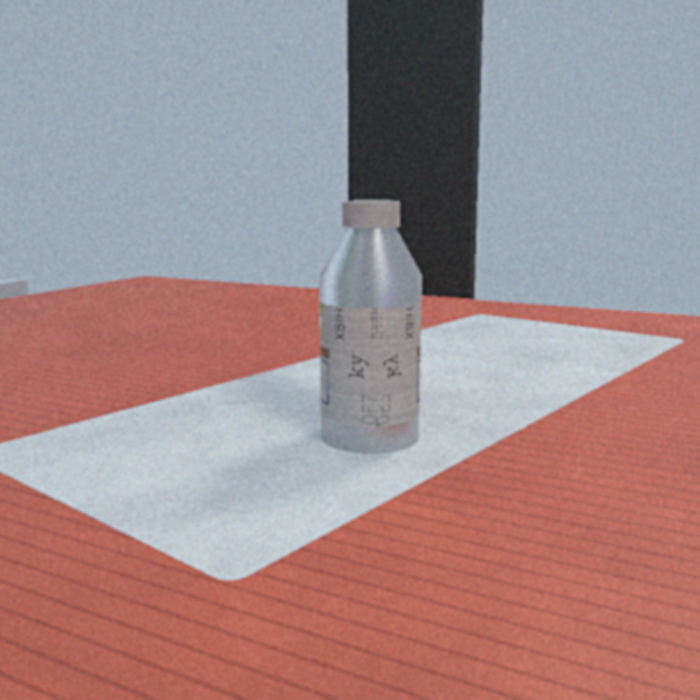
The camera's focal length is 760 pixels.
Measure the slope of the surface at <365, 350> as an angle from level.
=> 90°
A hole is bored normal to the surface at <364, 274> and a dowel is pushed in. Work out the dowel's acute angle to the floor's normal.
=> 61°
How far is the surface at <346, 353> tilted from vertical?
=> 0°
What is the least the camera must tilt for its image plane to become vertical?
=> 13°
